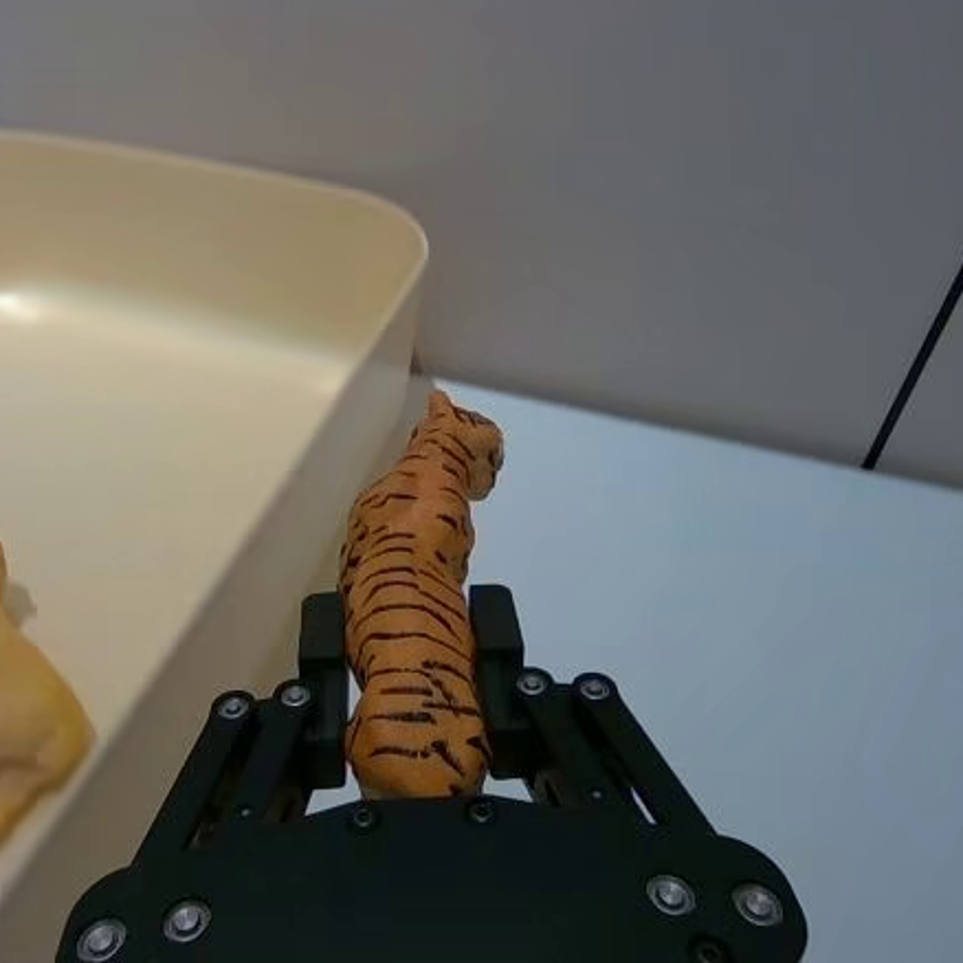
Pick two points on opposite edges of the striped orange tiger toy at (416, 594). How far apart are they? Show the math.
Real size ≈ 2.3 cm
Endpoints: (339, 591), (466, 597)
Apparent size = √((466 − 339)² + (597 − 591)²) = 127 px
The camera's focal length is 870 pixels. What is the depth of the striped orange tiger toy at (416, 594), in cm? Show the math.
Depth = focal length × real size ÷ apparent size = 870 × 2.3 ÷ 127 = 15.8 cm
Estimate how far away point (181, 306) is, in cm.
39.5
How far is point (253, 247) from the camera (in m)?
0.369
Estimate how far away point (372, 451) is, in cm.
31.5
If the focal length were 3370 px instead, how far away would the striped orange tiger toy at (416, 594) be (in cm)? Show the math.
Depth = focal length × real size ÷ apparent size = 3370 × 2.3 ÷ 127 = 61.0 cm
